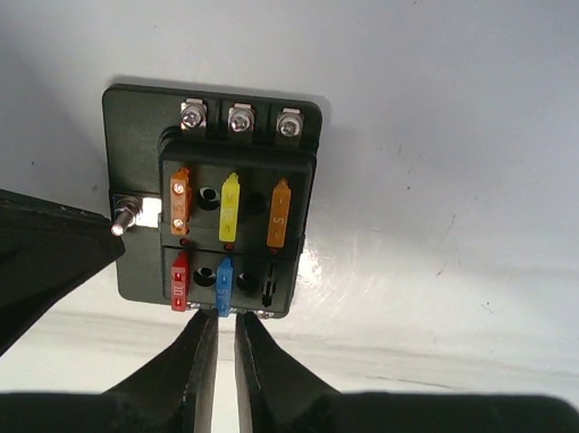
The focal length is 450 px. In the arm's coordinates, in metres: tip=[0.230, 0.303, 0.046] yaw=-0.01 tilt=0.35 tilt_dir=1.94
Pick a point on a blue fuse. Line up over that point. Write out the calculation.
Blue fuse: at (224, 277)
Where the gripper would land: (218, 312)
Gap right in the image ≈ 0.002 m
Gap up in the image ≈ 0.014 m
Image right, in the arm's axes = (cos(yaw), sin(yaw)) = (cos(-0.01), sin(-0.01)) = (1.000, -0.010)
Image up, in the arm's axes = (-sin(yaw), cos(yaw)) = (0.010, 1.000)
Move = gap right × image right + gap up × image up = 0.002 × (1.000, -0.010) + 0.014 × (0.010, 1.000) = (0.002, 0.014) m
New position = tip + move = (0.230, 0.303) + (0.002, 0.014) = (0.232, 0.317) m
Distance to move = √(0.002² + 0.014²) = 0.014 m
Lined up to begin with (within 0.02 m)? 0.014 < 0.02, so yes
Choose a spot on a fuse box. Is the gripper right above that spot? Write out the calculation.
Fuse box: at (214, 169)
Where the gripper would land: (218, 312)
Gap right in the image ≈ -0.001 m
Gap up in the image ≈ 0.048 m
Image right, in the arm's axes = (cos(yaw), sin(yaw)) = (cos(-0.01), sin(-0.01)) = (1.000, -0.010)
Image up, in the arm's axes = (-sin(yaw), cos(yaw)) = (0.010, 1.000)
Move = gap right × image right + gap up × image up = -0.001 × (1.000, -0.010) + 0.048 × (0.010, 1.000) = (-0.001, 0.048) m
New position = tip + move = (0.230, 0.303) + (-0.001, 0.048) = (0.229, 0.351) m
Distance to move = √((-0.001)² + 0.048²) = 0.048 m
Lined up (within 0.02 m)? 0.048 ≥ 0.02, so no
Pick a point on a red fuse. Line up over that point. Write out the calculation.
Red fuse: at (181, 268)
Where the gripper would land: (218, 312)
Gap right in the image ≈ -0.012 m
Gap up in the image ≈ 0.016 m
Image right, in the arm's axes = (cos(yaw), sin(yaw)) = (cos(-0.01), sin(-0.01)) = (1.000, -0.010)
Image up, in the arm's axes = (-sin(yaw), cos(yaw)) = (0.010, 1.000)
Move = gap right × image right + gap up × image up = -0.012 × (1.000, -0.010) + 0.016 × (0.010, 1.000) = (-0.012, 0.016) m
New position = tip + move = (0.230, 0.303) + (-0.012, 0.016) = (0.218, 0.319) m
Distance to move = √((-0.012)² + 0.016²) = 0.02000 m
Lined up to begin with (within 0.02 m)? 0.02000 ≥ 0.02, so no
